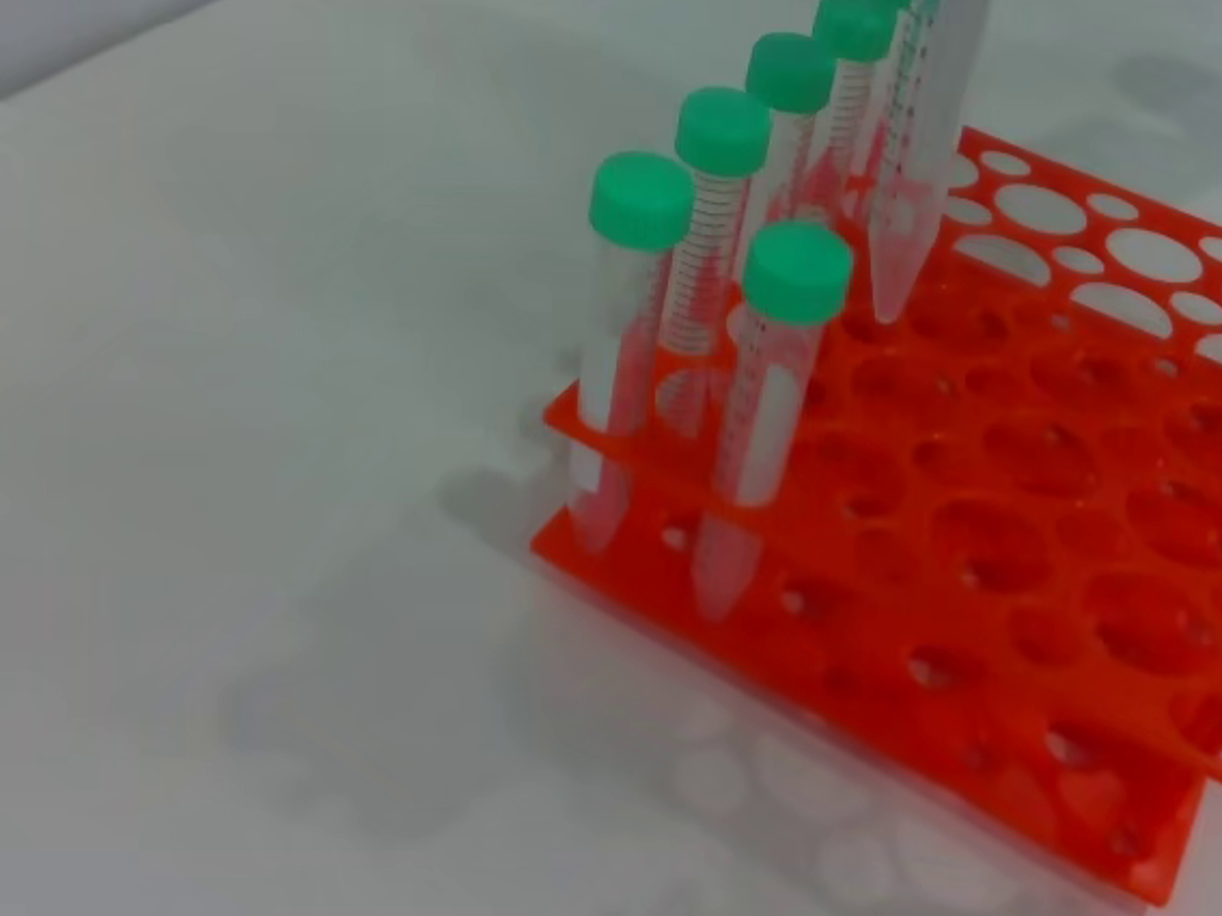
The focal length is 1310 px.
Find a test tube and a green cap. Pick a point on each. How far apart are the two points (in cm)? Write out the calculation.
Test tube: pixel (643, 192), depth ≈ 26.0 cm
Green cap: pixel (798, 274), depth ≈ 25.0 cm
Offset across the image ≈ 3.4 cm
Depth offset = 26.0 - 25.0 = 1.0 cm
Total distance = √(offset across the image² + depth offset²) = √(3.4² + 1.0²) = 3.5 cm
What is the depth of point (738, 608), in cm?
32.1
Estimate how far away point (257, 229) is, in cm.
42.3
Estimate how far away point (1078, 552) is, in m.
0.303
